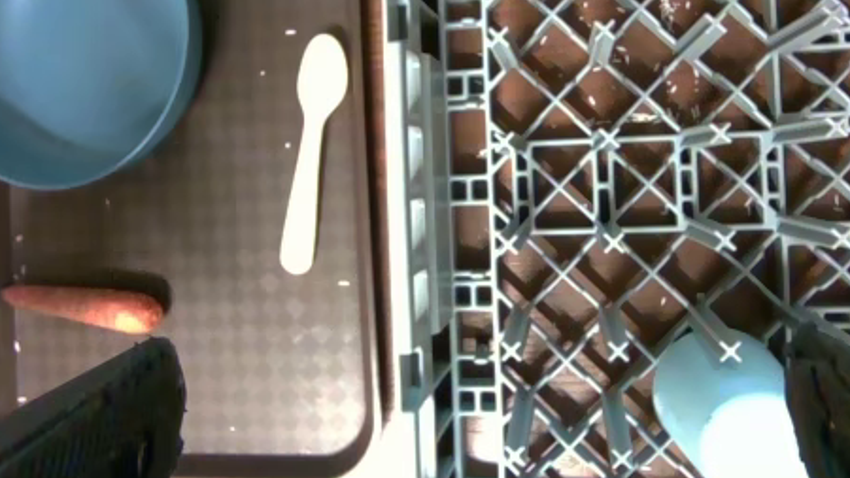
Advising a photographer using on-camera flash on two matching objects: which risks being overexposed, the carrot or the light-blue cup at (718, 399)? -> the light-blue cup
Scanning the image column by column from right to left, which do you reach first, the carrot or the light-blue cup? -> the light-blue cup
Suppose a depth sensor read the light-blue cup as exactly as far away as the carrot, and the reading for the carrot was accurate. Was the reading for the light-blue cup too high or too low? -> too high
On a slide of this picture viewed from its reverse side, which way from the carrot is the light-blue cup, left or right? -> left
